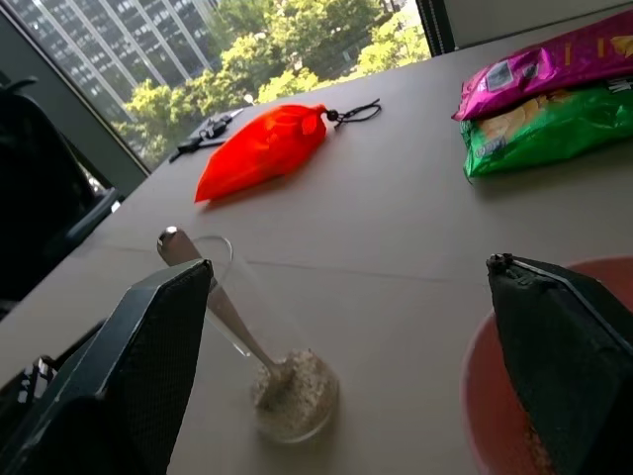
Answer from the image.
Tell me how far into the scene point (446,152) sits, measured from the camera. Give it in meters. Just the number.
0.379
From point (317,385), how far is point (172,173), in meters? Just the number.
0.632
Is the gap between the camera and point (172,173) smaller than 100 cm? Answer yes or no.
yes
